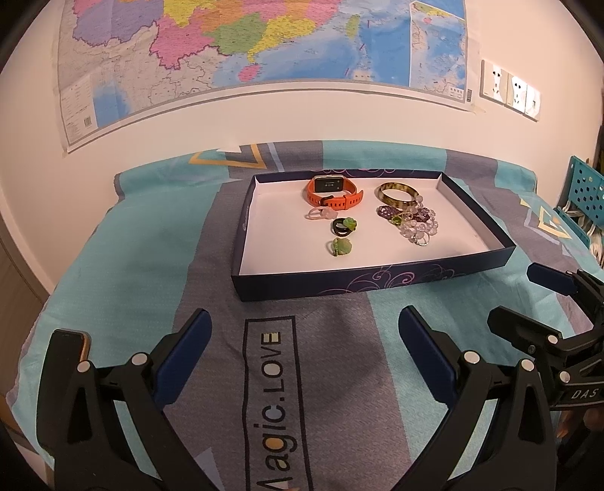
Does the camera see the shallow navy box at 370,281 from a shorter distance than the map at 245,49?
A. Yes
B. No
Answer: A
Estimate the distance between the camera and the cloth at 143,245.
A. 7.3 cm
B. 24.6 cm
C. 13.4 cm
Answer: B
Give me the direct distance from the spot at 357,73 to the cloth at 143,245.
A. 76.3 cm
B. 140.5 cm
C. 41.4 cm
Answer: C
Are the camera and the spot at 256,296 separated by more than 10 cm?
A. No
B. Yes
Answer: B
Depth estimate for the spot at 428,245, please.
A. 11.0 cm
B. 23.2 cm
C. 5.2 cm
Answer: B
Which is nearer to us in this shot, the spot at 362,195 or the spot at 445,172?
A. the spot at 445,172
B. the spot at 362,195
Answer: B
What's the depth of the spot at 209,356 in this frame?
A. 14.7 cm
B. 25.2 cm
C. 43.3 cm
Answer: A
